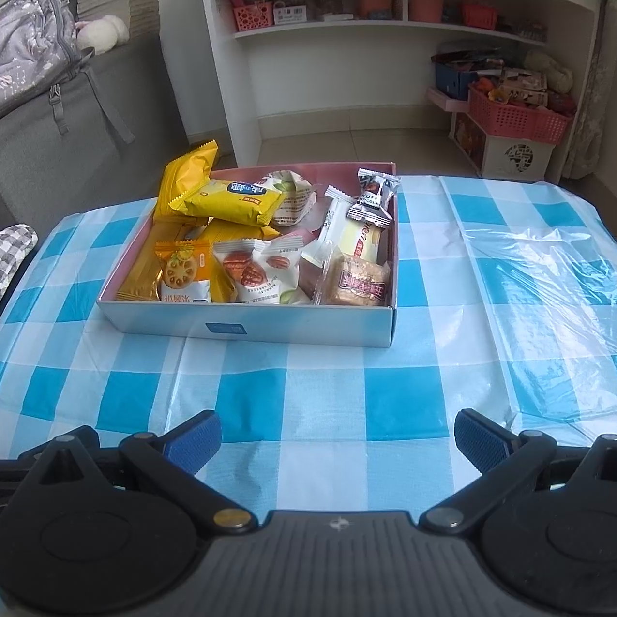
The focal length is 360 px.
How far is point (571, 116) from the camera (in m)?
0.737
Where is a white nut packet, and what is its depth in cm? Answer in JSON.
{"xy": [261, 269], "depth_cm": 24.7}
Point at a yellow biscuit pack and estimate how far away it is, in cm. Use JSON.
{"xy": [248, 204], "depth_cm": 26.8}
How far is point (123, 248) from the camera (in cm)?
36.4
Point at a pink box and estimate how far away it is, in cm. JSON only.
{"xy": [229, 322], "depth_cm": 26.0}
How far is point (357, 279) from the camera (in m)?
0.249
